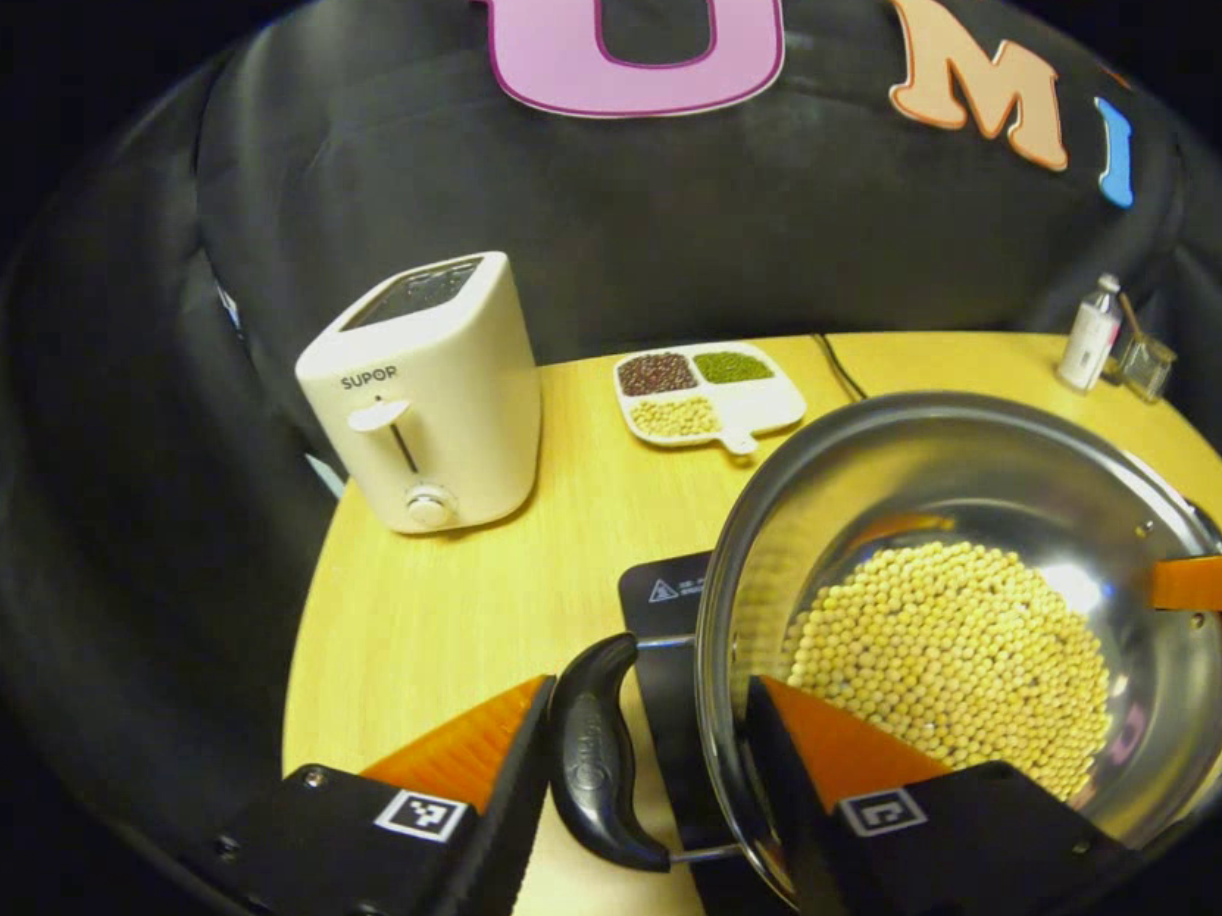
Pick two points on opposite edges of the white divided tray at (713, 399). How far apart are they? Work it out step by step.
Real size ≈ 15.7 cm
Edges: (619, 399), (803, 399)
Apparent size = 803 - 619 = 184 px
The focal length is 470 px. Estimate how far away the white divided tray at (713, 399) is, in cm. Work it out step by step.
Distance = focal length * real size / apparent size = 470 * 15.7 / 184 = 40.1 cm
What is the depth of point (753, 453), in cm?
34.8
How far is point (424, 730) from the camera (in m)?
0.201
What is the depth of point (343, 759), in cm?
18.2
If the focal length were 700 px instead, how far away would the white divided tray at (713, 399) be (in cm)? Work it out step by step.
Distance = focal length * real size / apparent size = 700 * 15.7 / 184 = 59.7 cm
